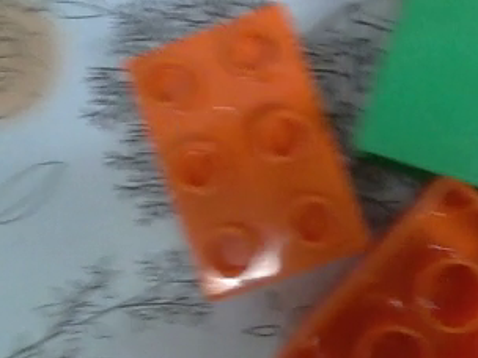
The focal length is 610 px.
Q1. The lighter orange brick at (244, 153) — how long is it?
A1. 47 mm.

Q2. Before I do anything, I need to know how wide the lighter orange brick at (244, 153) is.
A2. 31 mm.

Q3. The lighter orange brick at (244, 153) to the darker orange brick at (423, 325), how far?
A3. 45 mm.

Q4. Find the depth of the lighter orange brick at (244, 153).
A4. 111 mm.

Q5. Distance of the darker orange brick at (423, 325) from the lens?
A5. 110 mm.

